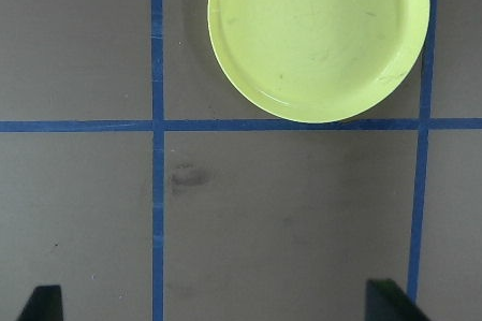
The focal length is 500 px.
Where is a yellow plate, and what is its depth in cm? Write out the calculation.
Pixel: (320, 6)
Edge pixels: (207, 9), (429, 9)
Apparent span = 429 − 207 = 222 px
Real span ≈ 18.7 cm
Distance = focal length × real span ÷ apparent span = 500 × 18.7 ÷ 222 = 42.1 cm
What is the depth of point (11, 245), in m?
0.452
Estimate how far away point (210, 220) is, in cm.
45.3
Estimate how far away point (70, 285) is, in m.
0.458
